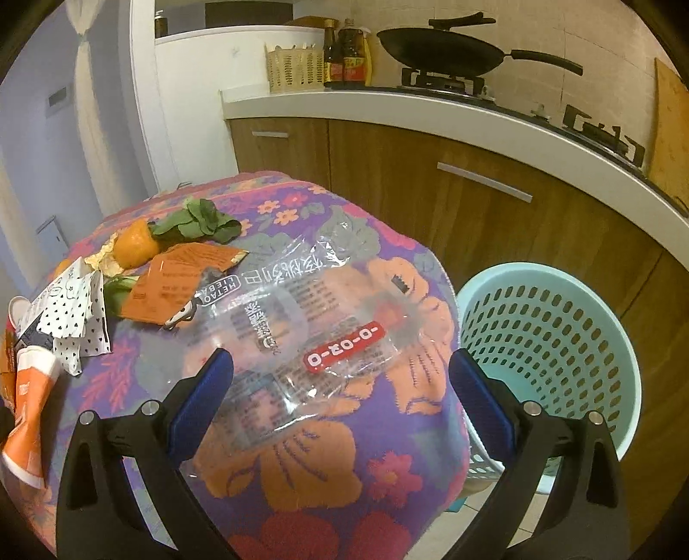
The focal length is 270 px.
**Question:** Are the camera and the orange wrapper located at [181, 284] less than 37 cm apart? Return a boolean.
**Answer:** True

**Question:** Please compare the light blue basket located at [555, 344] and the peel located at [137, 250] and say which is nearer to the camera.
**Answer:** The peel.

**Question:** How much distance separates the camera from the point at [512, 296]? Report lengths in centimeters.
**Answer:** 29.6 cm.

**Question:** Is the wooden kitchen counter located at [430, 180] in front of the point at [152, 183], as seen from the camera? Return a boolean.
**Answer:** True

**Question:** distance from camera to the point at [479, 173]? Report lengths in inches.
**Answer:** 12.2 in.

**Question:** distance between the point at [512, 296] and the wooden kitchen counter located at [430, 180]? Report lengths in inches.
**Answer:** 8.2 in.

